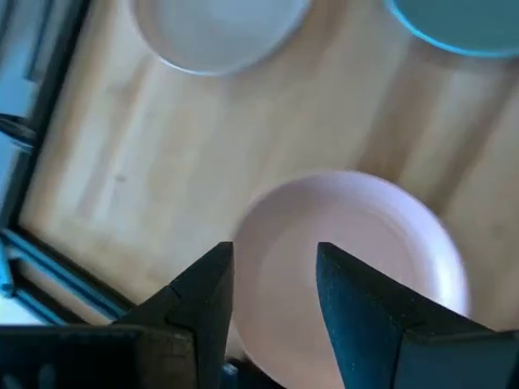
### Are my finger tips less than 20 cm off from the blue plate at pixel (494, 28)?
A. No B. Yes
A

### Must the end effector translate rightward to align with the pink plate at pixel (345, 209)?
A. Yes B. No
A

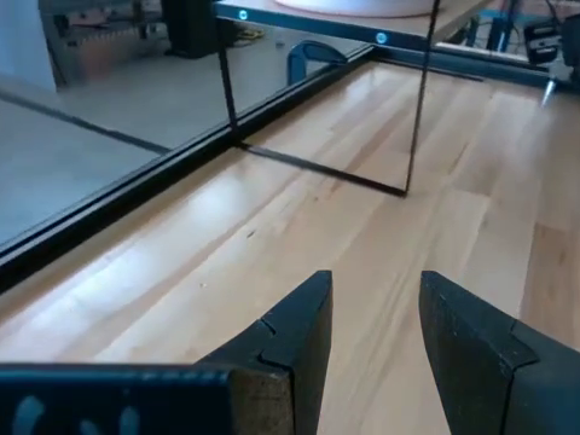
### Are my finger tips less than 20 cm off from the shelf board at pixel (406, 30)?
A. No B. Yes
A

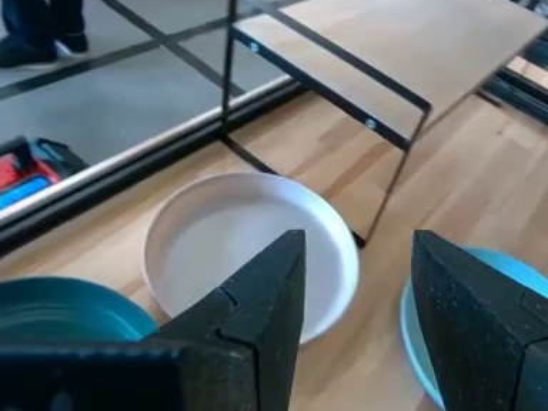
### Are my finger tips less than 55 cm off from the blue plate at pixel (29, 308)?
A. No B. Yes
B

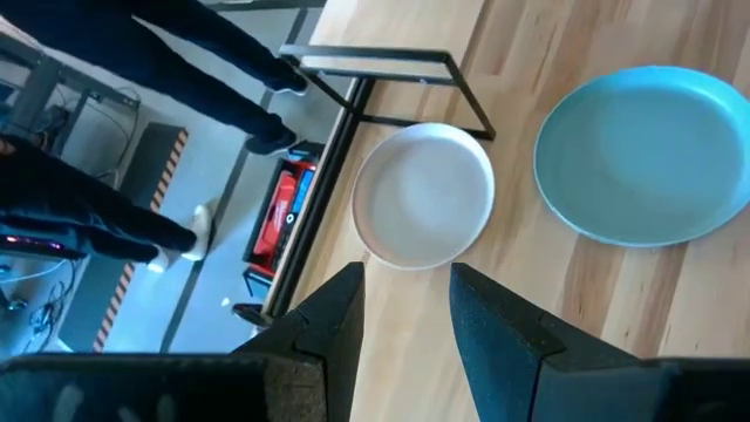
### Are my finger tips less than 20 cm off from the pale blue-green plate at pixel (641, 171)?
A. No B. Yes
A

